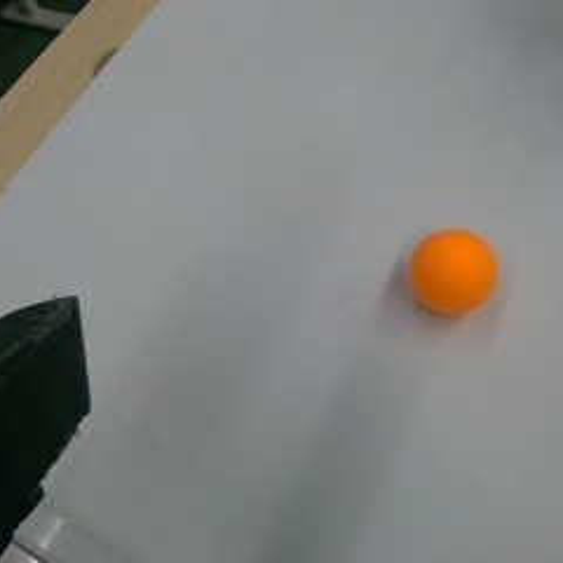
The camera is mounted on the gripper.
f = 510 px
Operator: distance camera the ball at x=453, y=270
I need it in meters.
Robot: 0.23 m.
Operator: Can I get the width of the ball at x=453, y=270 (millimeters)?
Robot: 41 mm.
